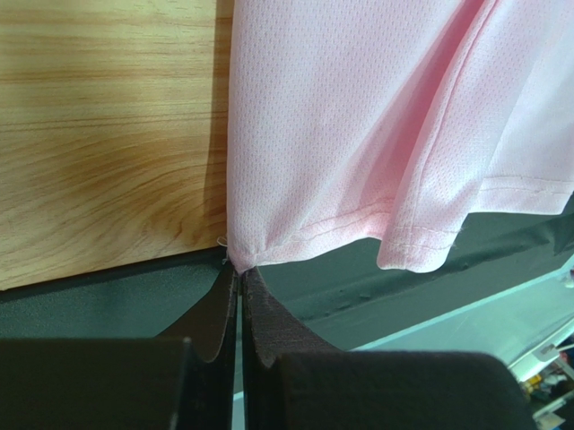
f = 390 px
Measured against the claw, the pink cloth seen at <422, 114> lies right.
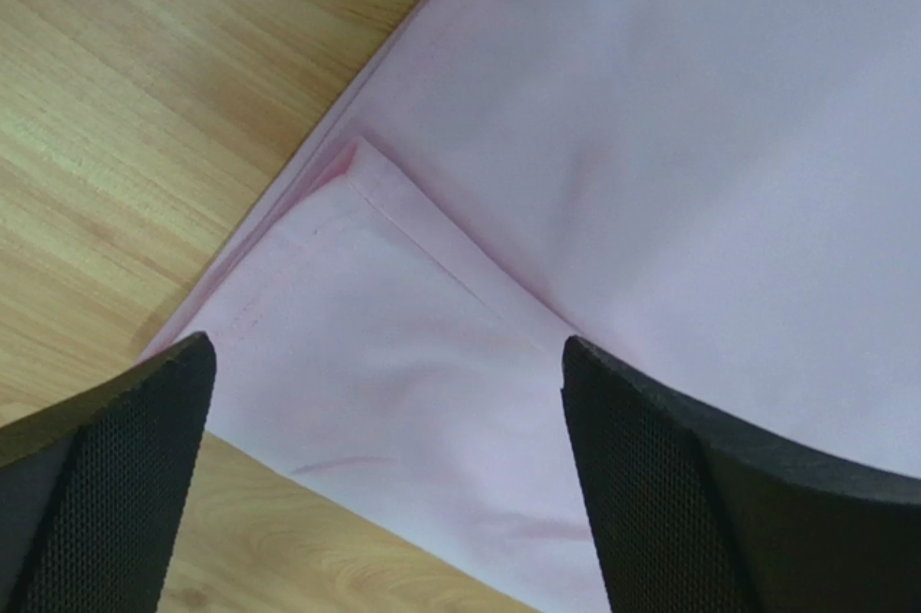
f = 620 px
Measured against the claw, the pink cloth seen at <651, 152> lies right.
